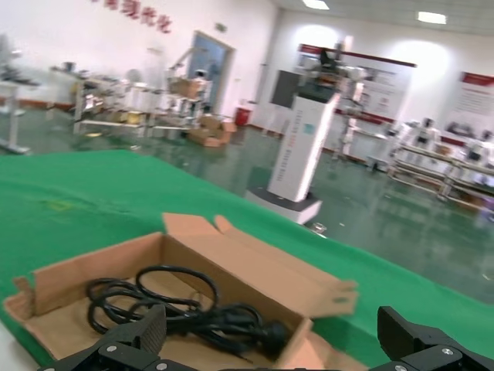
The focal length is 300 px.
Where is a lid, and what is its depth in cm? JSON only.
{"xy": [306, 290], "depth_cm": 46.0}
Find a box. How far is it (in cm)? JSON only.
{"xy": [255, 273], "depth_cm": 44.8}
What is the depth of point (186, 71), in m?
5.61
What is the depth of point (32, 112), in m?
4.28
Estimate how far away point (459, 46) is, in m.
5.37
